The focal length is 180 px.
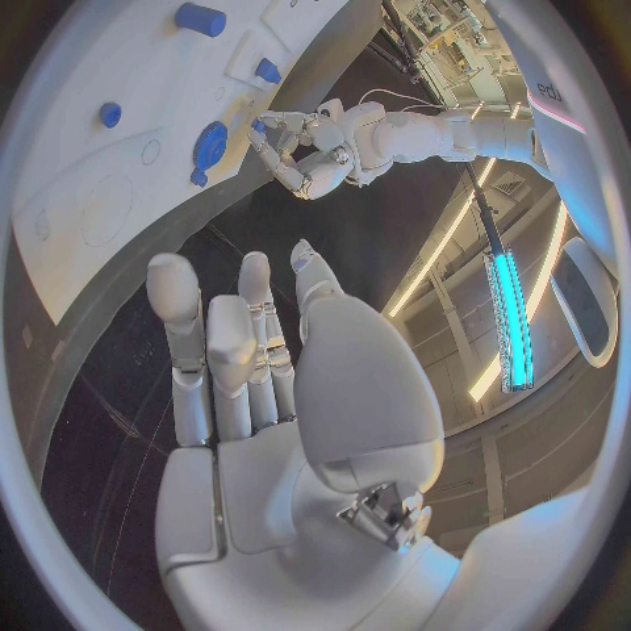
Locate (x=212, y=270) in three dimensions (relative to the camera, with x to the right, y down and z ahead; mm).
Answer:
(-486, -179, 800)

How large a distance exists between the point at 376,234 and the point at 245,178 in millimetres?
799

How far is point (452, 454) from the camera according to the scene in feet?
3.649

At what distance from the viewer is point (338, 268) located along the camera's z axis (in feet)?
3.421

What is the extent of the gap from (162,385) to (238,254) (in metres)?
0.665

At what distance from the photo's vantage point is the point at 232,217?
2.752 feet

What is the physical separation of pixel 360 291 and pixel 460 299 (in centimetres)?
200.1

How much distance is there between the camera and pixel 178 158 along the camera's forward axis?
0.501 feet

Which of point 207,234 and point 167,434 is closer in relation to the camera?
point 167,434

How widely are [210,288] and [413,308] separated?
2.878 m

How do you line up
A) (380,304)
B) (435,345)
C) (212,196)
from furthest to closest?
1. (435,345)
2. (380,304)
3. (212,196)

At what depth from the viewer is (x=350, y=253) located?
3.304 feet

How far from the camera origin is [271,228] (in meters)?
0.903

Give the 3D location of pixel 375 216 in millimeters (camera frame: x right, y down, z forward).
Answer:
(380, -455, 922)

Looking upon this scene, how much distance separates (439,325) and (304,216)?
241.6 centimetres

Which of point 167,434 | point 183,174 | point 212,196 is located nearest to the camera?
point 183,174

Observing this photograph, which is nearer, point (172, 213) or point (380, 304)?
point (172, 213)

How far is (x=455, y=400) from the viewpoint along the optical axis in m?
1.601

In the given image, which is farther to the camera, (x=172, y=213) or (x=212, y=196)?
(x=212, y=196)

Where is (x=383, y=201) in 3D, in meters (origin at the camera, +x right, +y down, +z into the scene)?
(0.424, -0.521, 0.890)

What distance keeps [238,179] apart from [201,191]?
168 mm

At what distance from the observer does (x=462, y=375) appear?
1.640 metres

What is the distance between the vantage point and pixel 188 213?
26.4 cm
